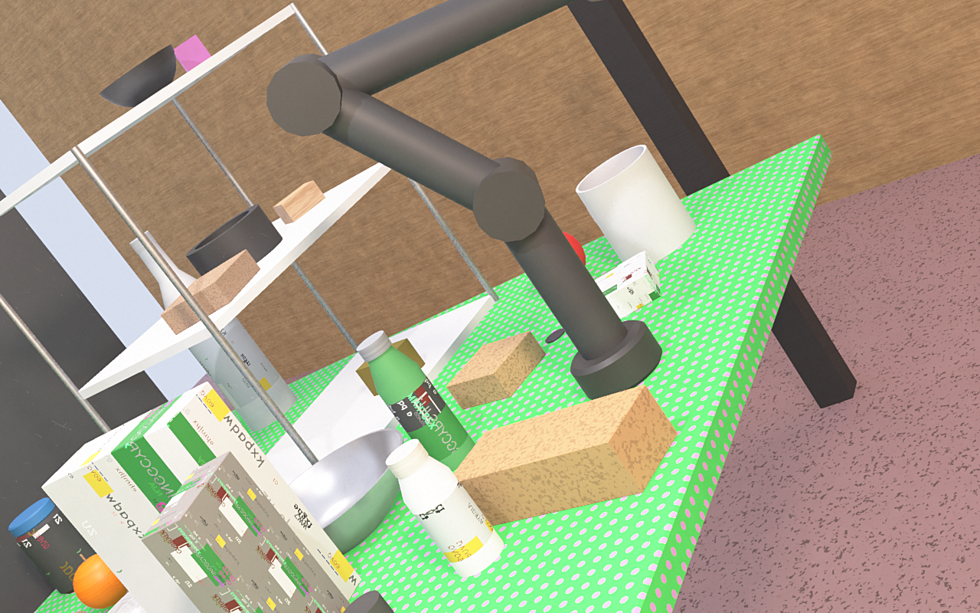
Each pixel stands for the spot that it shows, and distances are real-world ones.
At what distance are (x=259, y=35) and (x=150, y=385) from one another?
2.450 feet

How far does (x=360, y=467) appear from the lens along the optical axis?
4.167ft

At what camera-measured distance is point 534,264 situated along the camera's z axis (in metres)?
1.085

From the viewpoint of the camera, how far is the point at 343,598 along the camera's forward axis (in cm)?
102.2

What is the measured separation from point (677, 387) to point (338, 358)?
189.47 inches

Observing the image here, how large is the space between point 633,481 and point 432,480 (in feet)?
0.490

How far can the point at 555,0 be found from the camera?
110.9 centimetres

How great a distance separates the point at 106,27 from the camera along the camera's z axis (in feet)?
17.392

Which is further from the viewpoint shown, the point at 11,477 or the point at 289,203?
the point at 11,477

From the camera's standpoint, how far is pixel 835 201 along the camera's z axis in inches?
151.01

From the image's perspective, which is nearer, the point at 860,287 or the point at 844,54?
the point at 860,287

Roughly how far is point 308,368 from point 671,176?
2437 millimetres

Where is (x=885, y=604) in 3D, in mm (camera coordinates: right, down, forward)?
(653, 492, 2125)

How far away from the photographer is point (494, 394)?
127.6 centimetres

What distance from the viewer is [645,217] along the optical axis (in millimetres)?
1340

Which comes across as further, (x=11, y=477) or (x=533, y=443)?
(x=11, y=477)

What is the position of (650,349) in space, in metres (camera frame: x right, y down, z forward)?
(0.138, 0.037, 1.105)

